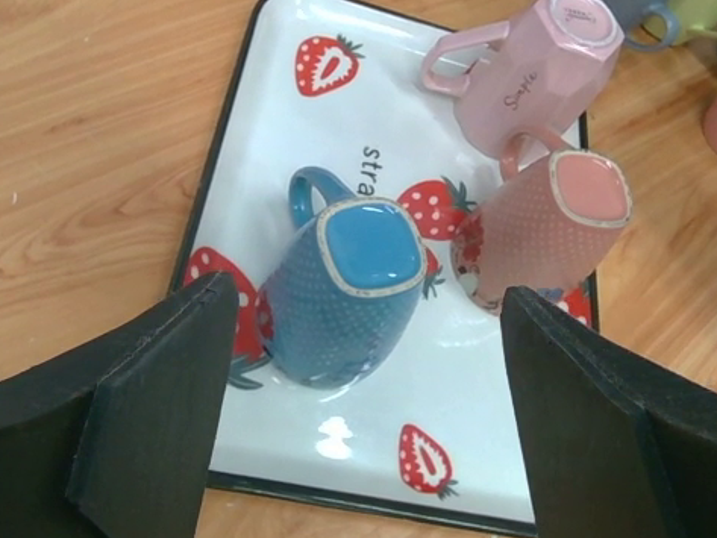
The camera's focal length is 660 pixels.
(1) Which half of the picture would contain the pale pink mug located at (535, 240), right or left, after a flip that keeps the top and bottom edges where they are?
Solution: Left
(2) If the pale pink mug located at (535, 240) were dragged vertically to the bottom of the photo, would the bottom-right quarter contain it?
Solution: Yes
